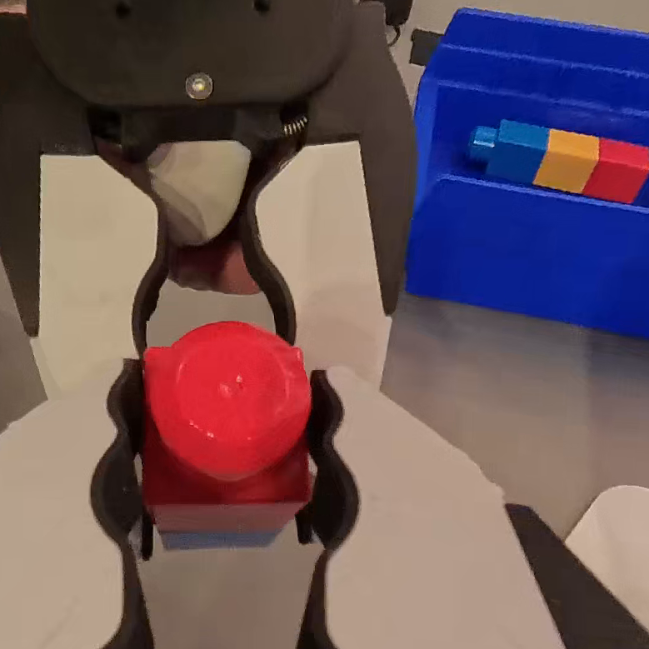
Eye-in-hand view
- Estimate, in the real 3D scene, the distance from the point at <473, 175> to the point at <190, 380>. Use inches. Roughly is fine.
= 21
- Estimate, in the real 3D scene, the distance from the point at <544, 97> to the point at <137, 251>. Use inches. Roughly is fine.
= 20
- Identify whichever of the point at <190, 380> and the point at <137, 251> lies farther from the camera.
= point at <137, 251>
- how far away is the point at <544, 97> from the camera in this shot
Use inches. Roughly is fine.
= 23
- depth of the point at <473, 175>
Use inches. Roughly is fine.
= 24
